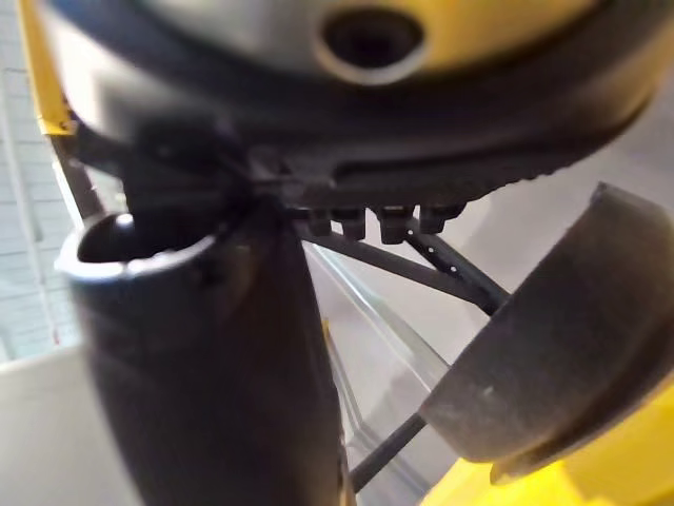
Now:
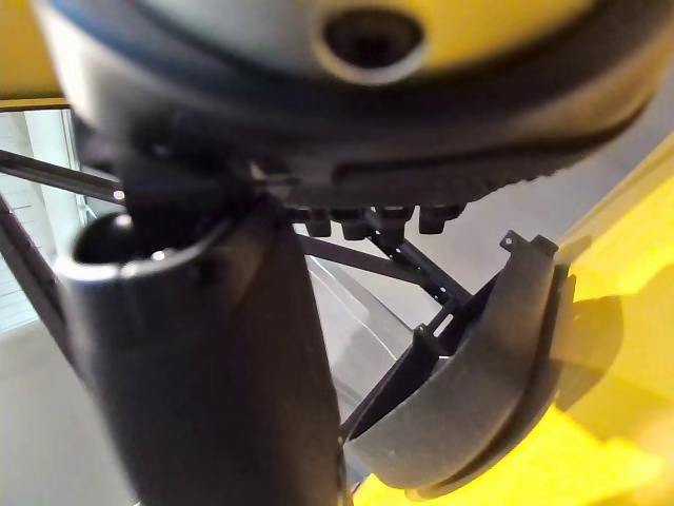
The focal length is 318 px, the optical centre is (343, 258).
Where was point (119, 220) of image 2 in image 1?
on the gripper
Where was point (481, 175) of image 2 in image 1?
on the gripper
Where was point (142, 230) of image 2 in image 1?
on the gripper
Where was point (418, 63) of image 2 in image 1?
moved
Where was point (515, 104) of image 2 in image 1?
on the gripper
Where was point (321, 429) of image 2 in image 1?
on the gripper
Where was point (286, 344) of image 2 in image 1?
on the gripper
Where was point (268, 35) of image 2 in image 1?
moved
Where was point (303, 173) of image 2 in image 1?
on the gripper
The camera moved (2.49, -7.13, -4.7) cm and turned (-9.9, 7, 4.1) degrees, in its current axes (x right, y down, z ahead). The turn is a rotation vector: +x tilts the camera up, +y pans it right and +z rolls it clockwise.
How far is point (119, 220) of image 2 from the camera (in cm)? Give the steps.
In image 1: it moves with the camera, so can't triangulate
Depth by eye ≈ 6.0 cm
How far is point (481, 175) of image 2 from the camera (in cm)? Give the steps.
In image 1: it moves with the camera, so can't triangulate
Depth by eye ≈ 6.8 cm
